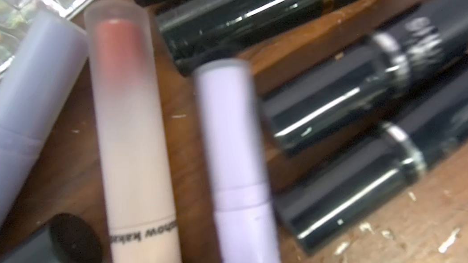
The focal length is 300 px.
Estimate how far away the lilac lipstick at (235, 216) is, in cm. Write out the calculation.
Actual span ~ 1.7 cm
Edges: (214, 220), (273, 210)
Span in pixels = sqrt((273 - 214)**2 + (220 - 210)**2) = 60 px
Distance = focal length * actual span / span in pixels = 300 * 1.7 / 60 = 8.5 cm
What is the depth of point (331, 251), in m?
0.100
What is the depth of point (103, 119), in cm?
8.9
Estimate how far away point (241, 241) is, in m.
0.083
